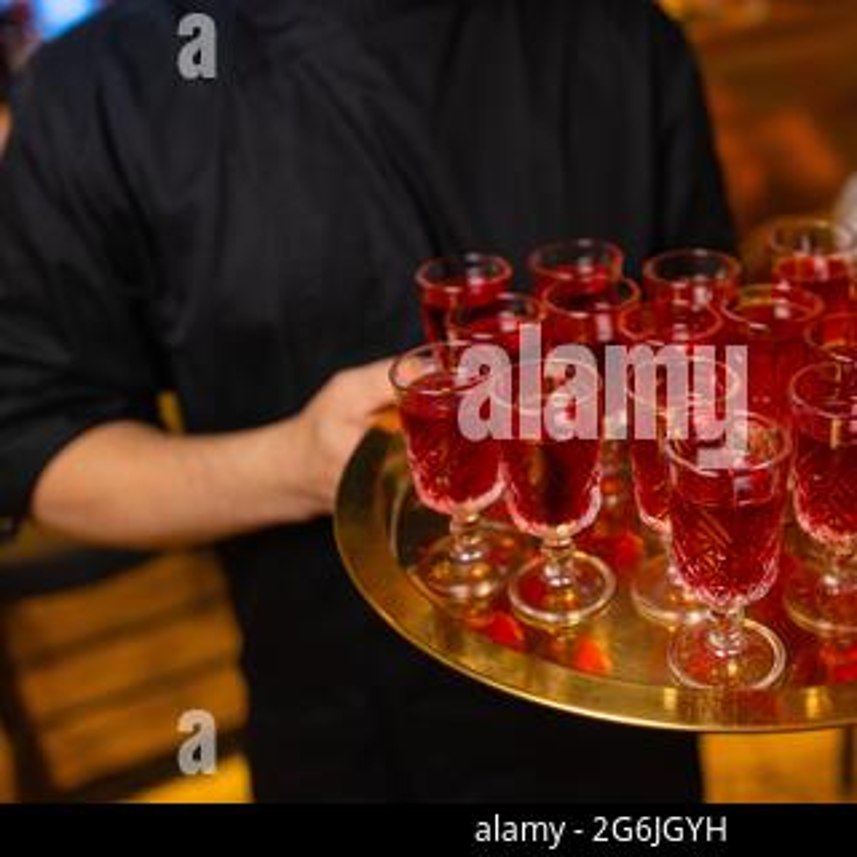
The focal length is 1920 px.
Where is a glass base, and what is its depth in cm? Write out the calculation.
Location: (729, 662)
Endpoints: (670, 657), (786, 660)
Apparent size = sqrt((786 - 670)^2 + (660 - 657)^2) = 116 px
Actual size: about 5.5 cm
Depth = focal length * actual size / apparent size = 1920 * 5.5 / 116 = 91.0 cm
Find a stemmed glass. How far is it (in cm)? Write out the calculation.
Location: (727, 544)
Endpoints: (724, 686), (729, 416)
Apparent size = sqrt((729 - 724)^2 + (686 - 416)^2) = 270 px
Actual size: about 12.9 cm
Depth = focal length * actual size / apparent size = 1920 * 12.9 / 270 = 91.7 cm
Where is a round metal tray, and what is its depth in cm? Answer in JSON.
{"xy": [818, 670], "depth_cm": 92.1}
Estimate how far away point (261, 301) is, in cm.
108.7
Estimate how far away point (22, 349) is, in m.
1.078
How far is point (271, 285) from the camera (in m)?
1.087
